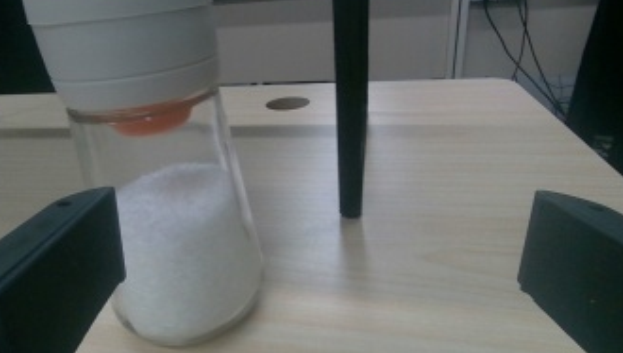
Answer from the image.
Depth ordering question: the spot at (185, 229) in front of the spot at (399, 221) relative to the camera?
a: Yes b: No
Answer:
a
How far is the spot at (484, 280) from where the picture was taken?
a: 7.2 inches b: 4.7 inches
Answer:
a
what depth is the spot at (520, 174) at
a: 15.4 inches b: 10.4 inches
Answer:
b
